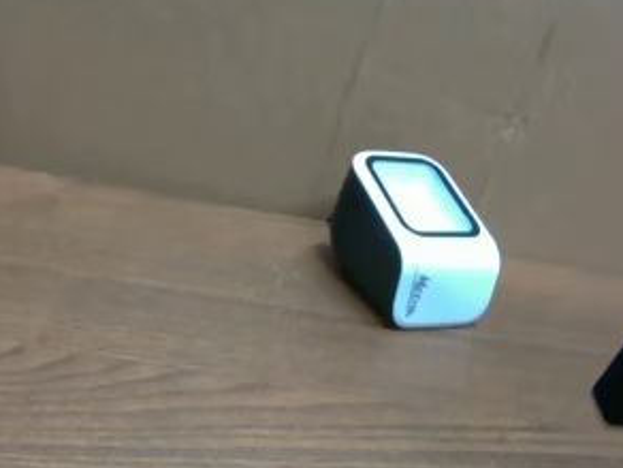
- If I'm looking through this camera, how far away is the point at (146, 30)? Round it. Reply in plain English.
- It's about 56cm away.
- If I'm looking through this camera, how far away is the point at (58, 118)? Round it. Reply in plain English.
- It's about 58cm away.
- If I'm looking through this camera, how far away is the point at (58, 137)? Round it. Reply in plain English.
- It's about 59cm away.
